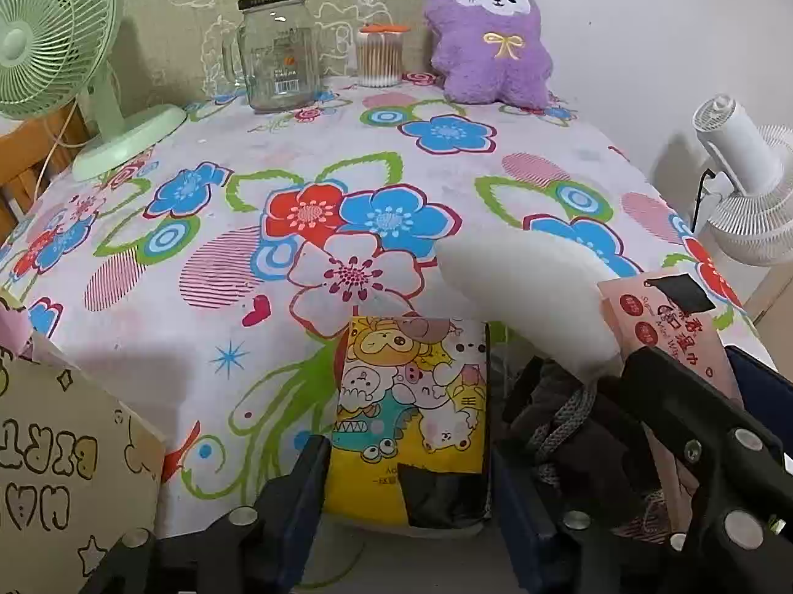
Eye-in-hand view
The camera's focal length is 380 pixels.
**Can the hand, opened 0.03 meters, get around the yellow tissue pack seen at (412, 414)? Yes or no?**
no

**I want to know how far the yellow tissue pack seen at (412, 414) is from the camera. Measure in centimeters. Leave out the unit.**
11.5

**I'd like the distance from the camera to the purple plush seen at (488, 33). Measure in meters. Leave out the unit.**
0.288

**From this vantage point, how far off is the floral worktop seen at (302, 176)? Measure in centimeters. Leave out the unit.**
24.3

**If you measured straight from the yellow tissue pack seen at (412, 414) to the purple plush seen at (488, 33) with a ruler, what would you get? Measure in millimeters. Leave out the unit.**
399

